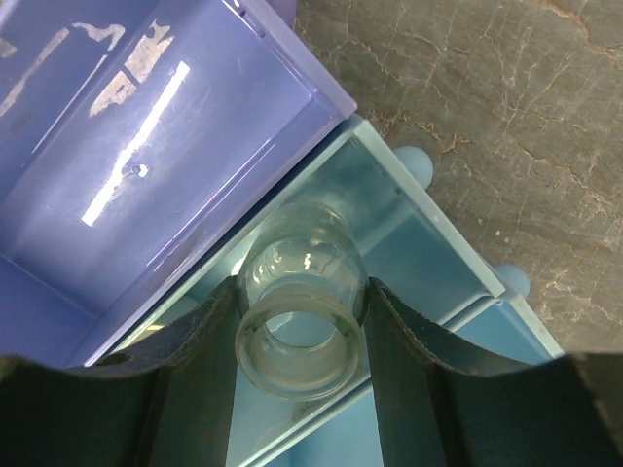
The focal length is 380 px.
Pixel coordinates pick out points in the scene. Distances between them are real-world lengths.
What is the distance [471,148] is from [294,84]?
0.090 meters

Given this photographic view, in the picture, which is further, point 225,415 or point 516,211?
point 516,211

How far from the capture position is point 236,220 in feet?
0.363

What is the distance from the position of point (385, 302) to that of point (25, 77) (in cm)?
16.8

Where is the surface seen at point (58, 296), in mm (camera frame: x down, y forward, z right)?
(31, 188, -125)

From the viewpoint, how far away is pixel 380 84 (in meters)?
0.167

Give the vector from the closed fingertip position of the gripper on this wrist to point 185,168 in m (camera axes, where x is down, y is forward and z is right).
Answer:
(-0.050, 0.023, -0.054)

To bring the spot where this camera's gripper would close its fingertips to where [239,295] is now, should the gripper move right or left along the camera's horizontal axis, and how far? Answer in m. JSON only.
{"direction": "left", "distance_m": 0.021}

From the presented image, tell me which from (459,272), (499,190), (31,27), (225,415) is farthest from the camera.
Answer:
(499,190)

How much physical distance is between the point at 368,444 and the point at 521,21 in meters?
0.207

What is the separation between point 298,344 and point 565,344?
0.203m

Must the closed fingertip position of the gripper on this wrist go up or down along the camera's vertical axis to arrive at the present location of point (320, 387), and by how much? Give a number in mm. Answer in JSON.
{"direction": "down", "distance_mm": 28}

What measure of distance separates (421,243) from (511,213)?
0.254 feet

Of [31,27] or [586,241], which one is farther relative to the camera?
[586,241]

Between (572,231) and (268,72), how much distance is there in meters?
0.180

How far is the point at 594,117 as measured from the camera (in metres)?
0.181

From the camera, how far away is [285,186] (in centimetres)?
10.7

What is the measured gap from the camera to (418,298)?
5.22 inches

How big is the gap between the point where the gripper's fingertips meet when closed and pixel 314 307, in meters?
0.035

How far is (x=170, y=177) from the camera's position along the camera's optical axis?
17.3 cm

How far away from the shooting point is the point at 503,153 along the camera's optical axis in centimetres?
18.5

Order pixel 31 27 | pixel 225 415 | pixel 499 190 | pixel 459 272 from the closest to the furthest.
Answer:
pixel 225 415
pixel 459 272
pixel 31 27
pixel 499 190

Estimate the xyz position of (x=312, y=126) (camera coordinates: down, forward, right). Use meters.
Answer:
(-0.030, 0.107, 0.001)

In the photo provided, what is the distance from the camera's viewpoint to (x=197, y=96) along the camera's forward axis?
0.160 metres

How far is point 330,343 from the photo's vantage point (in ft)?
0.410

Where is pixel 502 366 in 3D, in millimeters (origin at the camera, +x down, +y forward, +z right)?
(23, 67, 34)

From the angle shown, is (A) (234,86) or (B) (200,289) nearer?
(A) (234,86)
